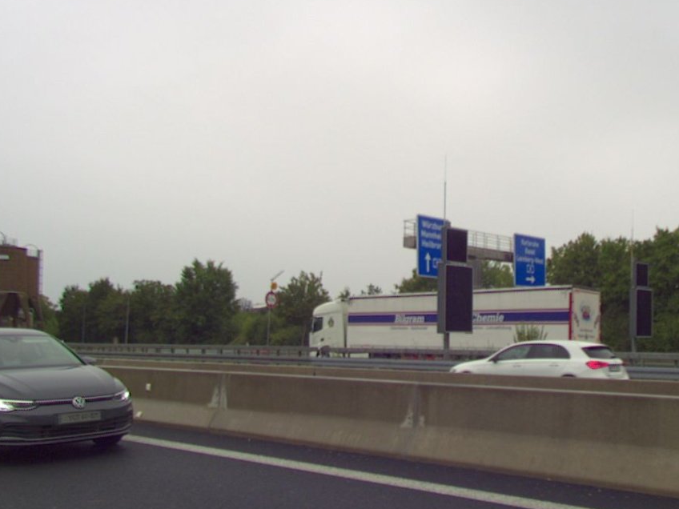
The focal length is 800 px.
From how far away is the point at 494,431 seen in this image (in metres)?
7.78

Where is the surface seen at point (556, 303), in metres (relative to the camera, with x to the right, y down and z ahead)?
(9.47, 2.09, 34.21)

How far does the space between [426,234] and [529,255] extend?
11186 millimetres

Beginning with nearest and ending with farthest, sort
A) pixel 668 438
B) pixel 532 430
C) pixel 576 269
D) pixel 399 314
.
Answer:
pixel 668 438 → pixel 532 430 → pixel 399 314 → pixel 576 269

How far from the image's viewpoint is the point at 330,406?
369 inches

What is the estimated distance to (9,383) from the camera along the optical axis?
392 inches

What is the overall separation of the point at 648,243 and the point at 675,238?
7.16 ft

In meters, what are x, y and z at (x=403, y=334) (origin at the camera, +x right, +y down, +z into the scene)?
(3.31, 3.95, 40.11)

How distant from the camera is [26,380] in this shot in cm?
984

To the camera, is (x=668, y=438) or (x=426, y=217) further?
(x=426, y=217)

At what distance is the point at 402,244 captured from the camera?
46660 millimetres

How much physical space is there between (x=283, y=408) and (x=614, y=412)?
443cm

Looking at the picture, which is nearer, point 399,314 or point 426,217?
point 399,314

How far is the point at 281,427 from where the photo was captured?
9855mm

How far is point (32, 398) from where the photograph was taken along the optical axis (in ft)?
32.4

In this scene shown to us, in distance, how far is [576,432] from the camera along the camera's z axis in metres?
7.13

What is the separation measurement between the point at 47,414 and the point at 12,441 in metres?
0.48

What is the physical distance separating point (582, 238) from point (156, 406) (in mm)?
66857

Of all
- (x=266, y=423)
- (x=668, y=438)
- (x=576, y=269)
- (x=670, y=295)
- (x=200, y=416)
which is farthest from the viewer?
(x=576, y=269)

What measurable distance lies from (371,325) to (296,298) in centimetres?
3569

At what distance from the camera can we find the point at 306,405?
381 inches

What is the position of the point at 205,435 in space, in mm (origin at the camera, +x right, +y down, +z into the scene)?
(-1771, 2346, 10625)
